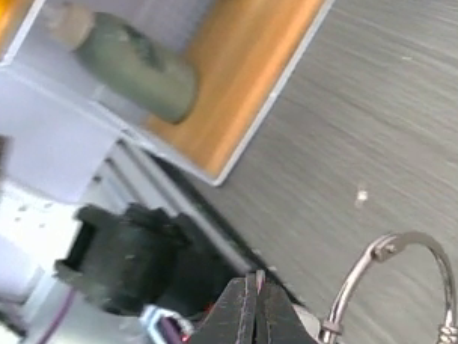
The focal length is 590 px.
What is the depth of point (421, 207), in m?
0.442
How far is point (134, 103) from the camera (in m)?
0.658
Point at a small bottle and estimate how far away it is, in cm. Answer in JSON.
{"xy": [140, 70], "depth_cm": 62.0}
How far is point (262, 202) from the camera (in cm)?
55.8
